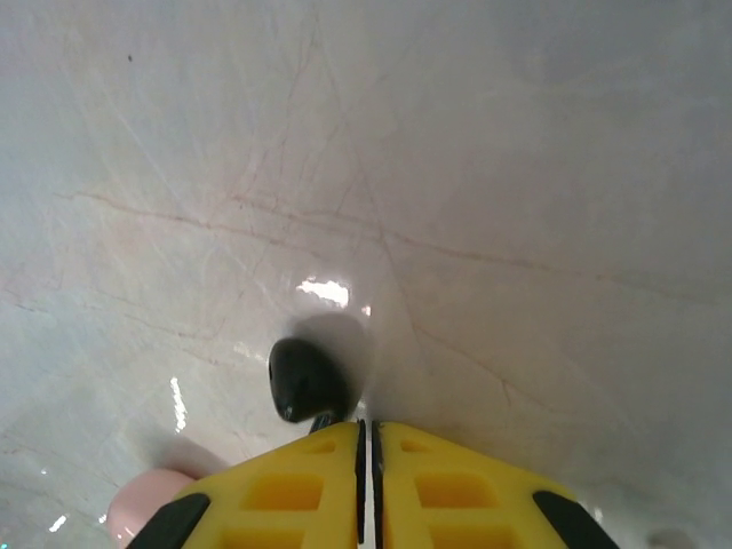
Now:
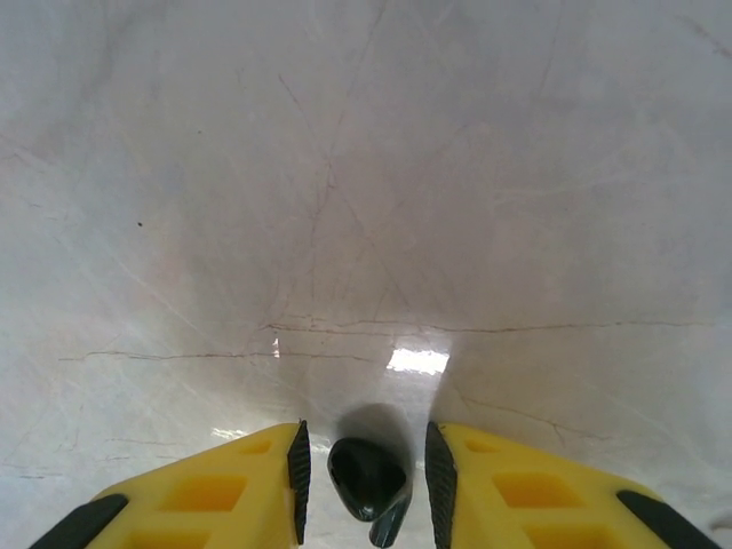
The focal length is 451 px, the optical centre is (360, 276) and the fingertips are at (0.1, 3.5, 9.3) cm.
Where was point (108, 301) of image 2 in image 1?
[96, 141]
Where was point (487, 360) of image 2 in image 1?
[446, 287]
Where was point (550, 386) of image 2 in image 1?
[507, 334]
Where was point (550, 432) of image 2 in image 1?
[498, 389]
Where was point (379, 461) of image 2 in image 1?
[316, 370]
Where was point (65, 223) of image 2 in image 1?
[65, 45]
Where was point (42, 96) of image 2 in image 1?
out of view
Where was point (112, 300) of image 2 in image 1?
[100, 140]
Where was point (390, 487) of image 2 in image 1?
[318, 396]
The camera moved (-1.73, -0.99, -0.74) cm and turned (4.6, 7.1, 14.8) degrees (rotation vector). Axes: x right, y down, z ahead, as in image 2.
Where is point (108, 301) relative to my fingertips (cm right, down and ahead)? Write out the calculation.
Same point in image 1: (96, 141)
Lens distortion: small
Without the rotation = (96, 141) rotated by (-4.6, -7.1, -14.8) degrees = (-4, 253)
Disparity in x = -4 − 108 = -112 px
Pixels from centre = -4 − 360 = -364 px
Depth = (focal length × move right − pixels from centre × move ahead) ÷ disparity = (451 × (-1.73) − (-364) × (-0.74)) ÷ (-112) = (-780.23 − 269.36) ÷ (-112) = -1049.59 ÷ (-112) = 9.4 cm
Right of the camera = (x − centre x) × depth ÷ focal length = (108 − 360) × 9.4 ÷ 451 = -5.3 cm
Down from the camera = (y − centre y) × depth ÷ focal length = (301 − 276) × 9.4 ÷ 451 = 0.5 cm
Offset = (right, down, depth) − fingertips = (-5.3, 0.5, 9.4) − (0.1, 3.5, 9.3) = (-5.4, -3.0, 0.1) cm
If I closed now, would that point be between the fingertips? no
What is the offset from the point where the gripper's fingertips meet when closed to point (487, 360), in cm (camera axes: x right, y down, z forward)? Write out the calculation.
Same point in image 1: (446, 287)
Lens distortion: small
Without the rotation = (446, 287) rotated by (-4.6, -7.1, -14.8) degrees = (394, 308)
Disparity in x = 394 − 487 = -93 px
Pixels from centre = 394 − 360 = 34 px
Depth = (focal length × move right − pixels from centre × move ahead) ÷ disparity = (451 × (-1.73) − 34 × (-0.74)) ÷ (-93) = (-780.23 − (-25.16)) ÷ (-93) = -755.07 ÷ (-93) = 8.1 cm
Right of the camera = (x − centre x) × depth ÷ focal length = (487 − 360) × 8.1 ÷ 451 = 2.3 cm
Down from the camera = (y − centre y) × depth ÷ focal length = (360 − 276) × 8.1 ÷ 451 = 1.5 cm
Offset = (right, down, depth) − fingertips = (2.3, 1.5, 8.1) − (0.1, 3.5, 9.3) = (2.2, -2.0, -1.2) cm
If I closed now, would that point be between the fingertips? no
